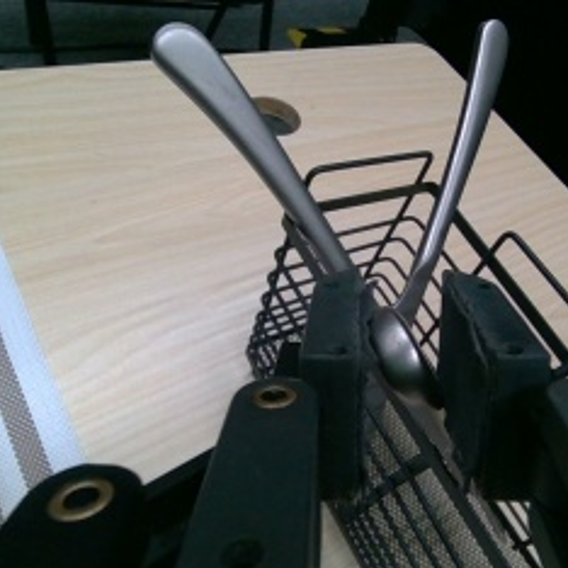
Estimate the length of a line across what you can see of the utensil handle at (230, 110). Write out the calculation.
Real size ≈ 9.1 cm
Edges: (163, 30), (338, 238)
Size in the image = √((338 - 163)² + (238 - 30)²) = 272 px
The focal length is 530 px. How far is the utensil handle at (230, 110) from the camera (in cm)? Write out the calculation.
Depth = focal length × real size / size in the image = 530 × 9.1 / 272 = 17.7 cm
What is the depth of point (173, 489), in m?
0.07
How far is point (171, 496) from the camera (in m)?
0.07
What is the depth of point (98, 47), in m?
1.34
